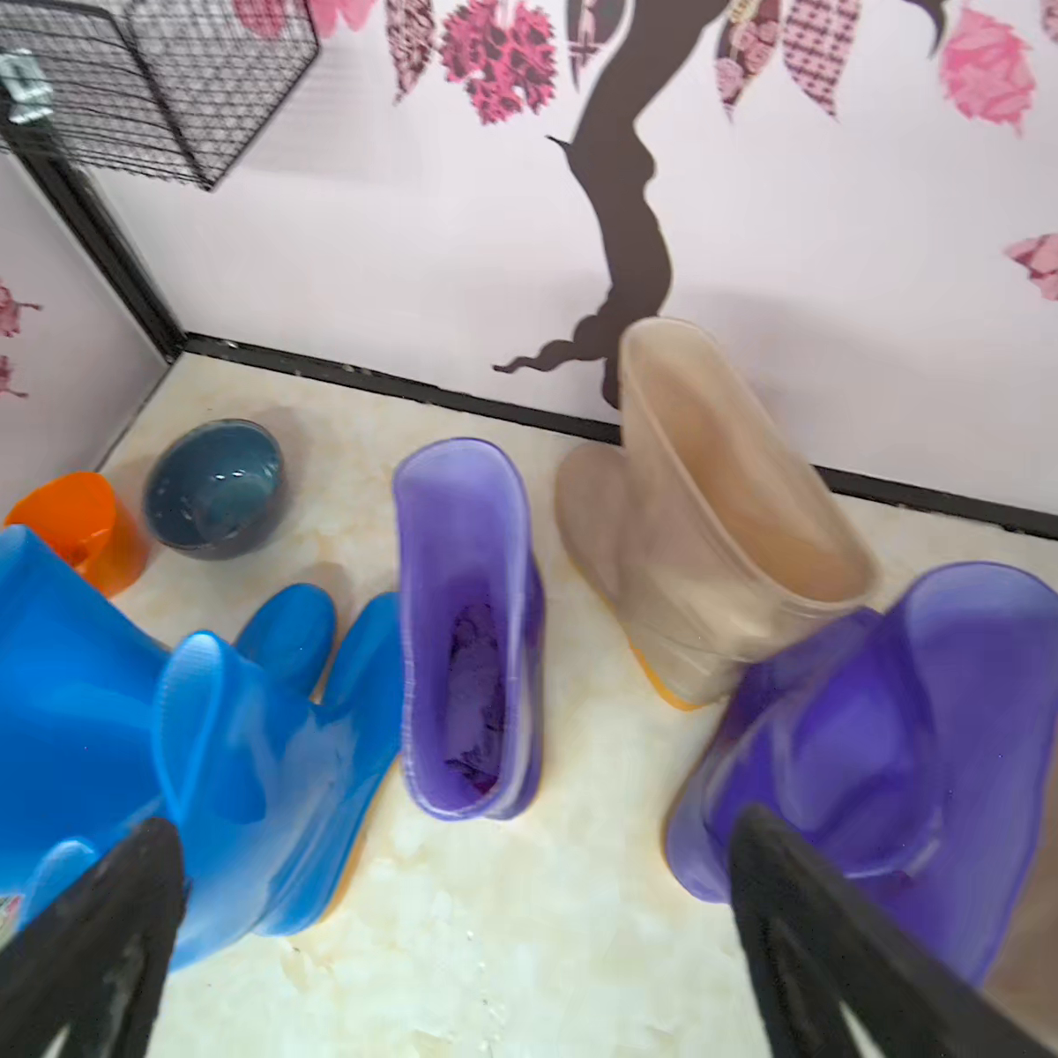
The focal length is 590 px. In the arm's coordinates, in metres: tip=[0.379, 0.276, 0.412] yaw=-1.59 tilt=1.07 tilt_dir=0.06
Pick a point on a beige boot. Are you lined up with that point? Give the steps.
Beige boot: pixel (708, 534)
Going straight down, the gripper lands at: (537, 925)
Offset right in the picture ≈ 0.095 m
Offset up in the picture ≈ 0.135 m
Picture right, in the arm's axes = (cos(yaw), sin(yaw)) = (cos(-1.59), sin(-1.59)) = (-0.019, -1.000)
Picture up, in the arm's axes = (-sin(yaw), cos(yaw)) = (1.000, -0.019)
Move = offset right * picture right + offset up * picture up = 0.095 * (-0.019, -1.000) + 0.135 * (1.000, -0.019) = (0.133, -0.098) m
Goal = tip + move = (0.379, 0.276) + (0.133, -0.098) = (0.512, 0.178) m
Distance to move = sqrt(0.133^2 + (-0.098)^2) = 0.165 m
Lined up (within 0.02 m)? 0.165 >= 0.02, so no
